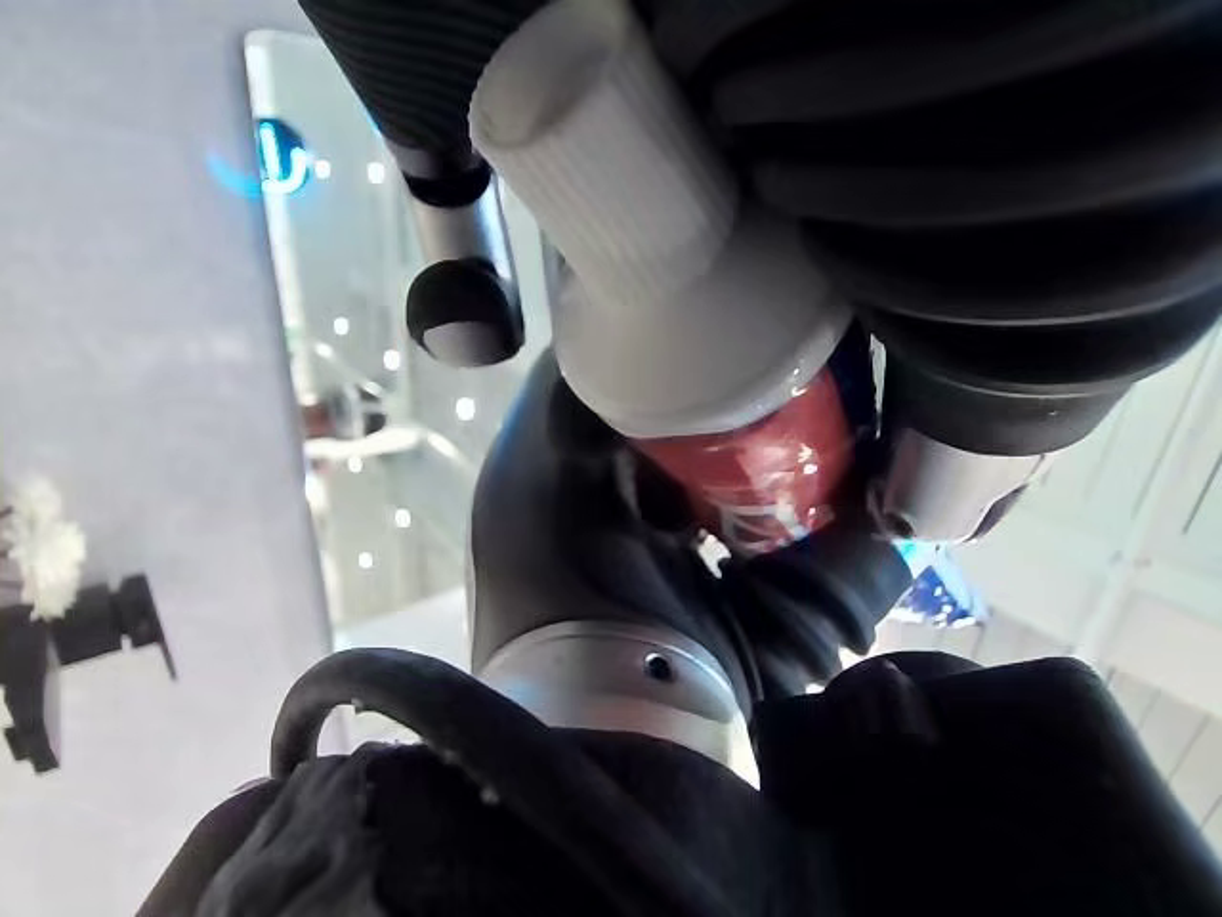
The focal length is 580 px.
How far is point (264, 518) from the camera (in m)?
0.51
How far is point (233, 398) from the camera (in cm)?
45.8
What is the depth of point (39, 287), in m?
0.36
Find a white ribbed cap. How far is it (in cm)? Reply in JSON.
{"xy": [583, 123], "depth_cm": 6.2}
